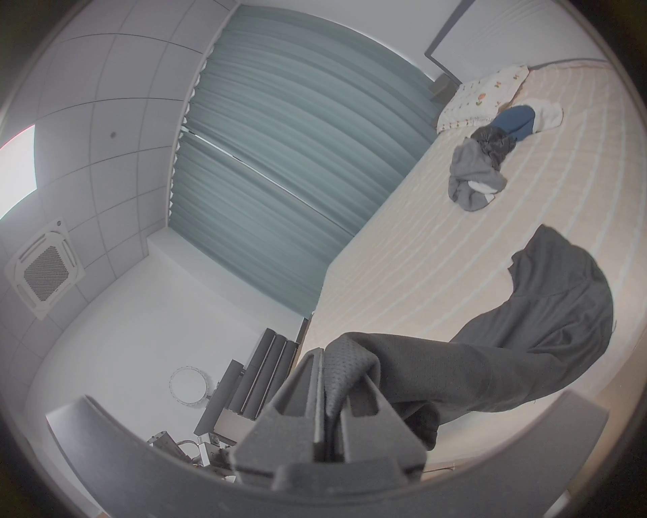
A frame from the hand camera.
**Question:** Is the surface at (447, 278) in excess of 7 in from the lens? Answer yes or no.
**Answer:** yes

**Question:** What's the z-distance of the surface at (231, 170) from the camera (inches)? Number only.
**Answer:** 67.5

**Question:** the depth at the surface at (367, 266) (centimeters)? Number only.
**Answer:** 91.8

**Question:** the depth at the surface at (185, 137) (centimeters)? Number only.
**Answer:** 153.9

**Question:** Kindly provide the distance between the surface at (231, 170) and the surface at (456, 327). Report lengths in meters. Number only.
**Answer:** 2.258

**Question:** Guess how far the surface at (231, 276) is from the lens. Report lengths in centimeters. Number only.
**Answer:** 257.5

